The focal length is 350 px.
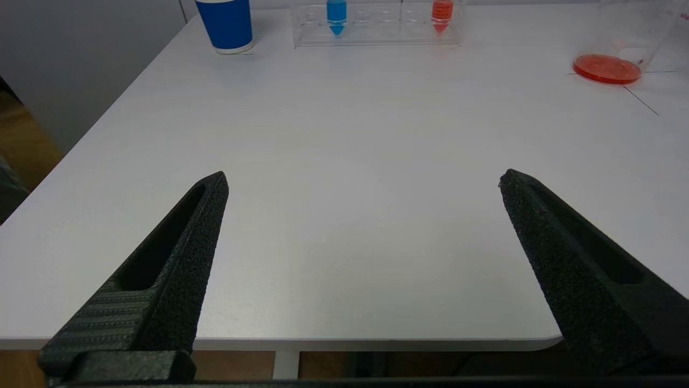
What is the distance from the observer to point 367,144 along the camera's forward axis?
34.9cm

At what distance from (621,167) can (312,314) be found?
31.0 centimetres

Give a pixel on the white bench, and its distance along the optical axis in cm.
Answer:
(333,188), 30.7 cm

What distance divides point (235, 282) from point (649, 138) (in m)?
0.413

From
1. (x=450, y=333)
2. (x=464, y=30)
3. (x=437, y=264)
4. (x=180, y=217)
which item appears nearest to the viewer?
(x=180, y=217)

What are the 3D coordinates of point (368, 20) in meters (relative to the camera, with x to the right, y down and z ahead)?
(0.040, -0.251, 0.508)

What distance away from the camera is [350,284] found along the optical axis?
239mm

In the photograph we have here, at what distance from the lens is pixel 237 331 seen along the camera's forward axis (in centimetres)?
21.7

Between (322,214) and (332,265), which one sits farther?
(322,214)

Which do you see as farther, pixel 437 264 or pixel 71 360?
pixel 437 264

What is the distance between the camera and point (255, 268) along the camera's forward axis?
9.88 inches

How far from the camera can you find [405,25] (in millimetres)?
496

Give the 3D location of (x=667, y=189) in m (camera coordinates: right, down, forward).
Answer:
(0.281, -0.001, 0.297)

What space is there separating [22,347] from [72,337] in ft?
0.753

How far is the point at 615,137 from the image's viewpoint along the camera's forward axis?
347 millimetres

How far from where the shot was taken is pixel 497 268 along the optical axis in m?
0.245

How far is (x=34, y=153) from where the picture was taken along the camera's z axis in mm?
1463

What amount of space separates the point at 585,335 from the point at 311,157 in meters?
0.280
